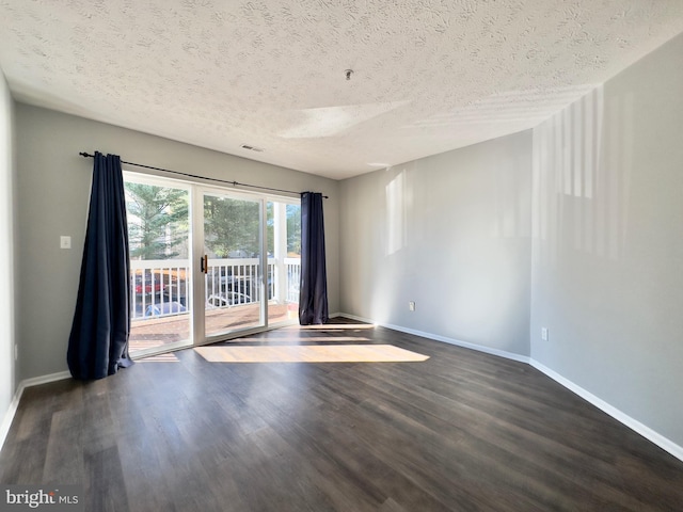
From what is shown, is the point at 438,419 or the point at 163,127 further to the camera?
the point at 163,127

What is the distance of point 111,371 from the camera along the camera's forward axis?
276cm

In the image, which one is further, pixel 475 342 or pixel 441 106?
pixel 475 342

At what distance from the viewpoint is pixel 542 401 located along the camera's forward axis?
7.42ft

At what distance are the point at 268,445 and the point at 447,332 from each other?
2.73 m

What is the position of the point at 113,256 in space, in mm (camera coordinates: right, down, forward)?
(-2283, 5, 2842)

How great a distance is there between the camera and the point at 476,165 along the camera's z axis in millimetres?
3420

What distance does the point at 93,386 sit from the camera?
2525mm

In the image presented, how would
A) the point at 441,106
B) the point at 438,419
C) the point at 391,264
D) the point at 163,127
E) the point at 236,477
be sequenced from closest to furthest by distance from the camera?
the point at 236,477, the point at 438,419, the point at 441,106, the point at 163,127, the point at 391,264

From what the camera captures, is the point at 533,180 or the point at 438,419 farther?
the point at 533,180

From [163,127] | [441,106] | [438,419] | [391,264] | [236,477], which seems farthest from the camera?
[391,264]

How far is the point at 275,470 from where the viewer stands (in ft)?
5.08

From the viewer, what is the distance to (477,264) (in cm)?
343

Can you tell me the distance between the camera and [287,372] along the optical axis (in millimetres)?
2805

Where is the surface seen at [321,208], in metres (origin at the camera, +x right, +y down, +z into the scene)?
(-0.33, -0.79, 4.74)

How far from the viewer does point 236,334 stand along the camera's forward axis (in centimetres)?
397

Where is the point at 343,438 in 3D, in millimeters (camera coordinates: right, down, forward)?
(10, 1170, 1813)

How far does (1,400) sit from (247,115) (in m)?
2.78

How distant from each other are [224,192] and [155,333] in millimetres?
2147

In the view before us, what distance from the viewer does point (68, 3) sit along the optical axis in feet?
4.85

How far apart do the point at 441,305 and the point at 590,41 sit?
2.87m

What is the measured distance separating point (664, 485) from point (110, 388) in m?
3.81

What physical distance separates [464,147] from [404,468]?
3.40 metres
